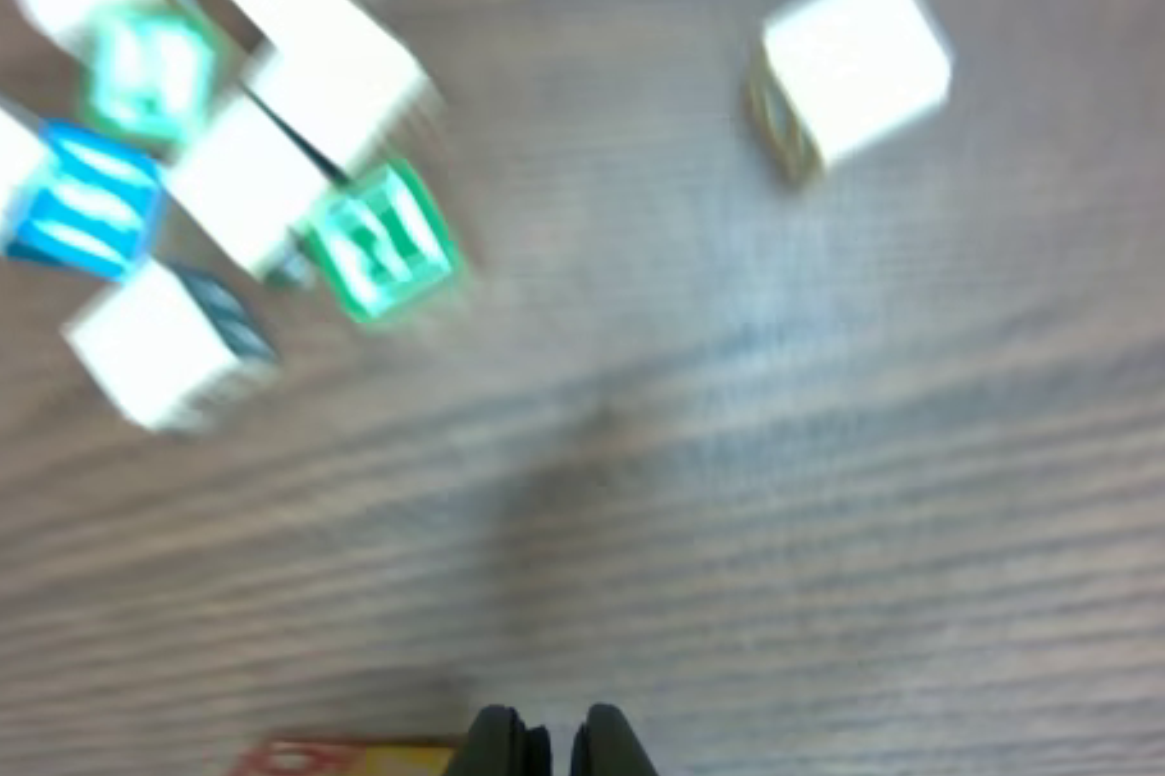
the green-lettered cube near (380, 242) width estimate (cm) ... 3
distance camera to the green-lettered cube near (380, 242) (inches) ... 8
